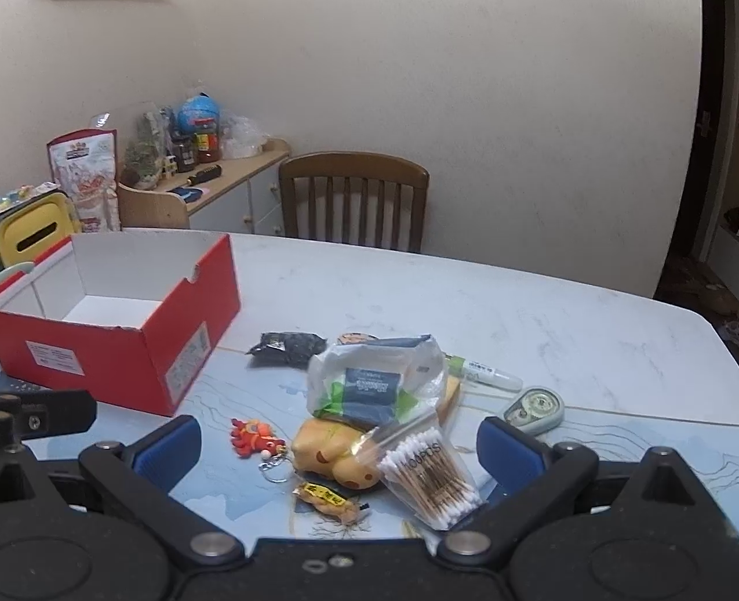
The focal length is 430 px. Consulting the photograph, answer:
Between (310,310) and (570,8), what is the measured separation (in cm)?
115.2

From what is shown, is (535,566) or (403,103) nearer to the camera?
(535,566)

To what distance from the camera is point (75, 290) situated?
1.710ft

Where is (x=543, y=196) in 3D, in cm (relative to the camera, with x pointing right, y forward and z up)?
(54.4, 124.5, 32.6)

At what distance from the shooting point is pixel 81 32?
0.715 meters

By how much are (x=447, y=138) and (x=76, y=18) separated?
107.9cm

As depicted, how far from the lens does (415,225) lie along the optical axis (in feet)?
4.122

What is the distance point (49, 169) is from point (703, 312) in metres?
2.968

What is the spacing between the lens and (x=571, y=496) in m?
0.072

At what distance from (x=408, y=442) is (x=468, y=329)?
25.7cm

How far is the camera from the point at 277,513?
11.89 inches

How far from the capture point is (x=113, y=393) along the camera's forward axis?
1.208 ft

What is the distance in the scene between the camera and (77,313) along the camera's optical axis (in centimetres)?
52.0

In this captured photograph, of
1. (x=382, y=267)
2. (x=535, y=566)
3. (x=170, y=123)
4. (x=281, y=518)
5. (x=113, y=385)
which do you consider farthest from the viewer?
(x=170, y=123)

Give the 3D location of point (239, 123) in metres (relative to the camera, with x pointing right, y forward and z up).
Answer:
(-0.389, 1.195, 0.541)

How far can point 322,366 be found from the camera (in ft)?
1.028

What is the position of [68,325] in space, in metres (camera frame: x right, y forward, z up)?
(-0.272, 0.322, -0.020)

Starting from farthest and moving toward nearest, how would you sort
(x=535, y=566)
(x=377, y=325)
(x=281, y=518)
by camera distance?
(x=377, y=325) → (x=281, y=518) → (x=535, y=566)

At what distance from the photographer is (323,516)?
30.1 centimetres

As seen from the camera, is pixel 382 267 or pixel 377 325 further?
pixel 382 267

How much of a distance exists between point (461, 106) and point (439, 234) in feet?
1.366

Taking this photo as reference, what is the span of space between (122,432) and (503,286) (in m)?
0.535

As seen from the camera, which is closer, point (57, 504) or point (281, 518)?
point (57, 504)
